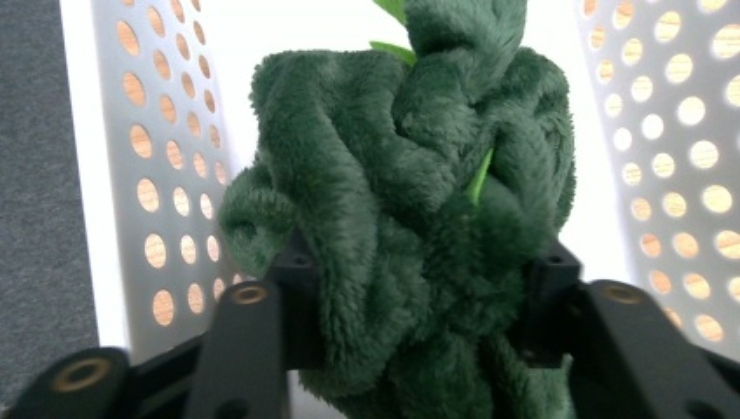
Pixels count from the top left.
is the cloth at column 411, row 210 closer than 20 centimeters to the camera yes
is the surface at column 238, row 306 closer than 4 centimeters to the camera no
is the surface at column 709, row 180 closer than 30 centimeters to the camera yes
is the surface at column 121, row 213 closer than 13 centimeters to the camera yes
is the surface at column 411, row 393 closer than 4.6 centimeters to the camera no
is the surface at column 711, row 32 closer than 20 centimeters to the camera yes
